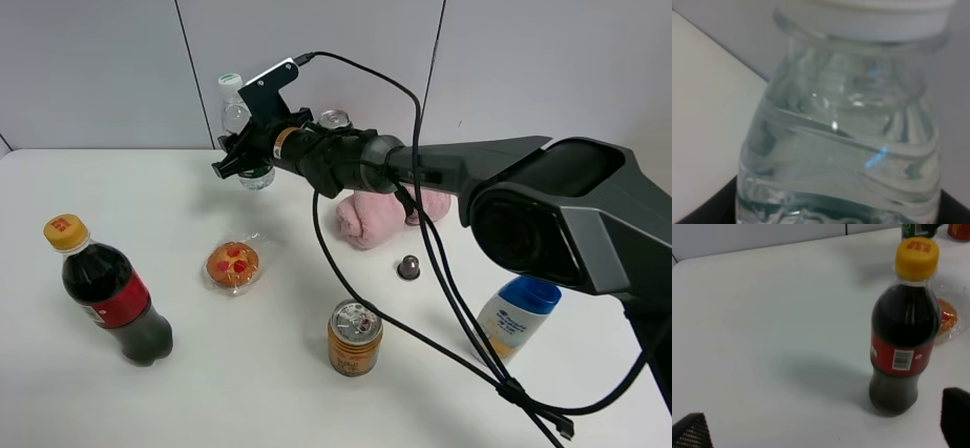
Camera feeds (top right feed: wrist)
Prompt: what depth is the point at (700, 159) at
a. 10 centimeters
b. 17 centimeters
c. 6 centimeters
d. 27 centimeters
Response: d

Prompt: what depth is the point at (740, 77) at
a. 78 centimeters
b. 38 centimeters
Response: b

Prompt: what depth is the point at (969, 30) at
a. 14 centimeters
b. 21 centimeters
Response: b

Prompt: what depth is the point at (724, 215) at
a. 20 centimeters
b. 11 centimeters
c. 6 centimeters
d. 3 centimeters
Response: b

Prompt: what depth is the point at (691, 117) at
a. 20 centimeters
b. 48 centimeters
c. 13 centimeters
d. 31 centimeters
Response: d

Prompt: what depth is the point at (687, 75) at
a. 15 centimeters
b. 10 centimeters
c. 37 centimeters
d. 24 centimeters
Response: c

